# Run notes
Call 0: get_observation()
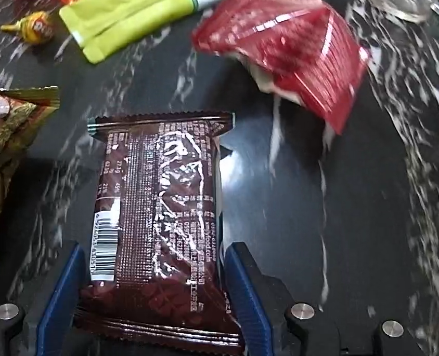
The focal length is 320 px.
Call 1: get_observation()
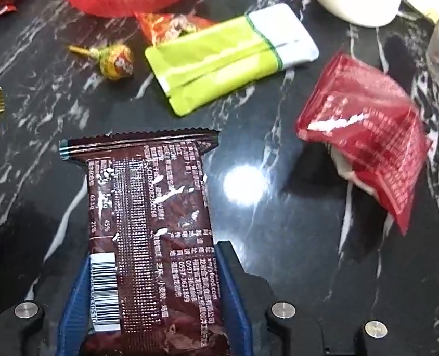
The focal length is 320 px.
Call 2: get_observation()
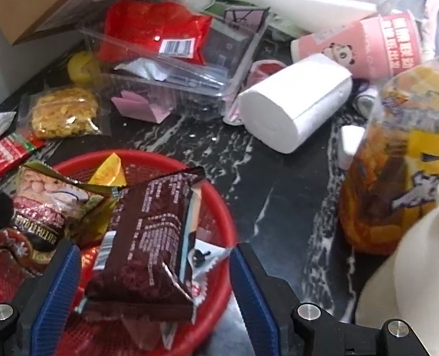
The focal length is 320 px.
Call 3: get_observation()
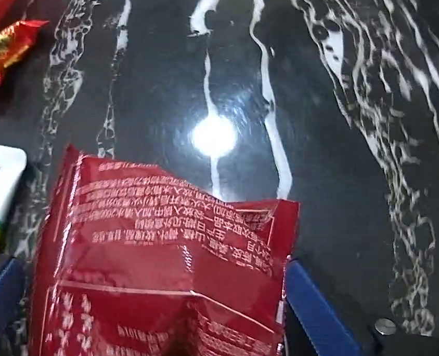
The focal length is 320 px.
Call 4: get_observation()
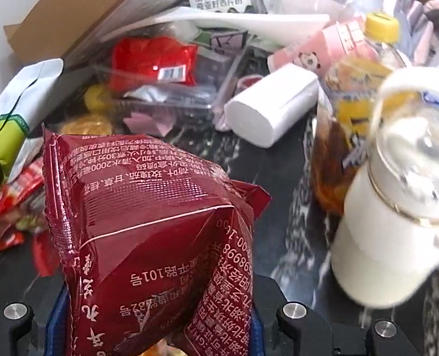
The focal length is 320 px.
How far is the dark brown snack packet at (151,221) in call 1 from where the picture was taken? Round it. around 4 inches
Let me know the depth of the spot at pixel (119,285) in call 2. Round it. around 6 inches
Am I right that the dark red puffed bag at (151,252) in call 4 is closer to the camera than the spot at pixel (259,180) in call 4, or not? yep
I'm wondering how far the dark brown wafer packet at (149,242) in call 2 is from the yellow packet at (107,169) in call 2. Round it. around 4 inches
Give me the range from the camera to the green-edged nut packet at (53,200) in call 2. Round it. around 7 inches
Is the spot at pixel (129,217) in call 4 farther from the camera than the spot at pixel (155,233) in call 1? nope
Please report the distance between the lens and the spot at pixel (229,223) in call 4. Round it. around 3 inches
